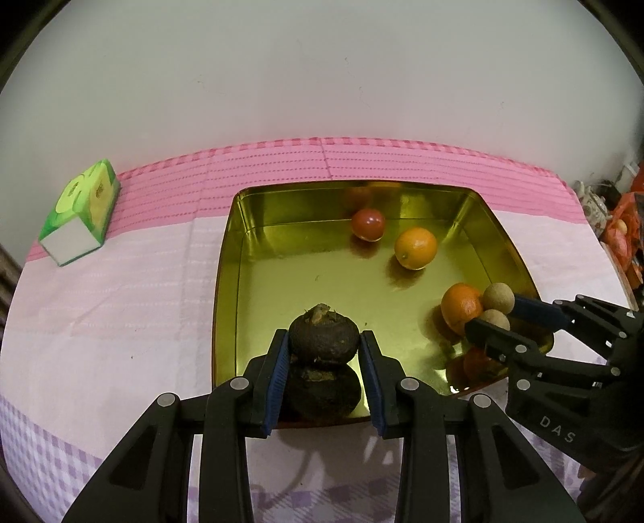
* **width of the dark wrinkled fruit seen at column 323, row 338 (inches):** 1.3
* **the red fruit seen at column 367, row 222 - width (inches):** 1.2
* **the red fruit seen at column 367, row 222 camera distance (inches):** 8.1
